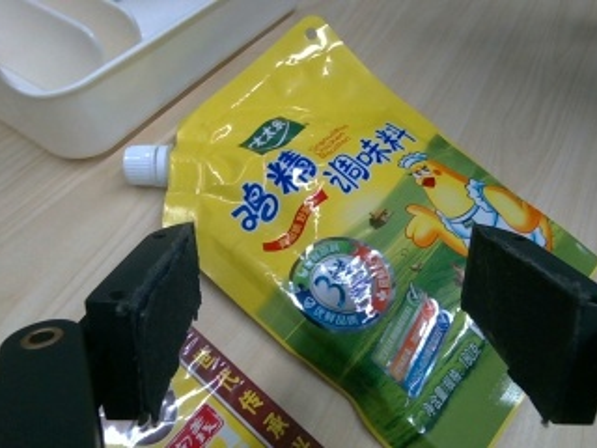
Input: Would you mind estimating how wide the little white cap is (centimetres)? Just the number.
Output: 2.1
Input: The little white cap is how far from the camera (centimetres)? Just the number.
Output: 19.3
